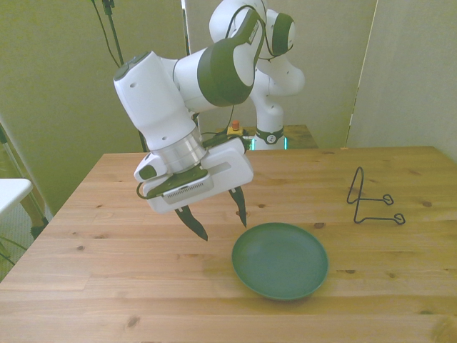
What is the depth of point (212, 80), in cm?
41.0
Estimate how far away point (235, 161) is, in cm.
47.0
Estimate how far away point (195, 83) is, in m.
0.434
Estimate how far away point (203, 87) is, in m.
0.428
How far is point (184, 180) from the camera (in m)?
0.495
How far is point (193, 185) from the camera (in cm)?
49.7
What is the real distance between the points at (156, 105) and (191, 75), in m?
0.077
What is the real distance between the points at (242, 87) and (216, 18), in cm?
24.5
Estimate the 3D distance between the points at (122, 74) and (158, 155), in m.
0.129
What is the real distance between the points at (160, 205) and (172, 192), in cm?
3.9
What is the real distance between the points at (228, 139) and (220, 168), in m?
0.051
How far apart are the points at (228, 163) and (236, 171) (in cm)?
2.1
